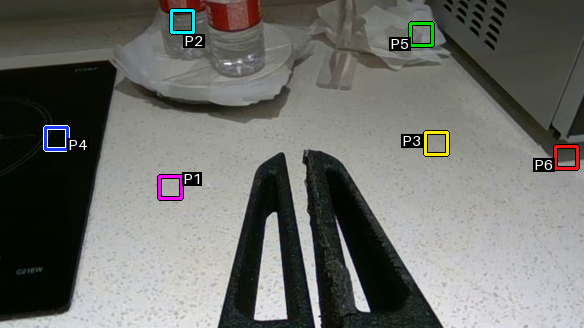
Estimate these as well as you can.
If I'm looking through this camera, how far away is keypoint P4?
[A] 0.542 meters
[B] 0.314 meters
A
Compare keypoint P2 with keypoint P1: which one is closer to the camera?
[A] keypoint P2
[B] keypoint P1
B
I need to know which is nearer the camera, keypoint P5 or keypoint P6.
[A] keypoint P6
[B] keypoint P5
A
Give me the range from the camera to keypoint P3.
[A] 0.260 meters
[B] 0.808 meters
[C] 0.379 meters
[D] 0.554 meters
D
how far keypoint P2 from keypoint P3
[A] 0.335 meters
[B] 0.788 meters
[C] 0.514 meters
A
